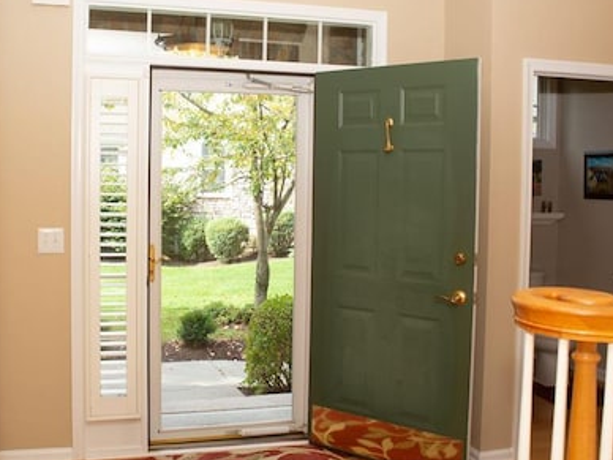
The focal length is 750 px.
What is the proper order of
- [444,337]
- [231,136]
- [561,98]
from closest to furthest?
[444,337], [231,136], [561,98]

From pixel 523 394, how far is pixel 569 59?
3.08 m

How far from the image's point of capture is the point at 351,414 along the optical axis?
411 centimetres

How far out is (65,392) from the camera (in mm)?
3849

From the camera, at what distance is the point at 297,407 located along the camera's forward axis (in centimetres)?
441

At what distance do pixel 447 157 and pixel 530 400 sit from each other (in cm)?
242

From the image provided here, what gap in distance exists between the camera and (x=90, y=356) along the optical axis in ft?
12.8

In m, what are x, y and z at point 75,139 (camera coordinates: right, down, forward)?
(-1.19, -0.46, 3.77)

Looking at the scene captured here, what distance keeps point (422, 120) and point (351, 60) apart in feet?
2.35

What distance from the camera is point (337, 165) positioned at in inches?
162

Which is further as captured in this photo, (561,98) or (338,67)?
(561,98)

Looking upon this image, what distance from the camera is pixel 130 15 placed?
390 centimetres

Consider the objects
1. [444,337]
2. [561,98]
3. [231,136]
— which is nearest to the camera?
[444,337]

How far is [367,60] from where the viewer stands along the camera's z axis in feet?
14.1

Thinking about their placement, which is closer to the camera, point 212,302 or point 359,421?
point 359,421

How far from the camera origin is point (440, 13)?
4343 mm

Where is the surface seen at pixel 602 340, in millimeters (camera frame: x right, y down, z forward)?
(499, 186, 1293)

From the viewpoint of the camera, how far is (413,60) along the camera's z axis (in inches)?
169

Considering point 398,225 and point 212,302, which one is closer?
point 398,225

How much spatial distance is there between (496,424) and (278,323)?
1.58 meters

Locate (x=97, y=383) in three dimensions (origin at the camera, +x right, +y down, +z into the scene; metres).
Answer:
(-1.10, 0.81, 3.90)

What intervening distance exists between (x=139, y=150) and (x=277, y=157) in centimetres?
127

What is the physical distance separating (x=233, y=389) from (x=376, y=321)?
1422 mm
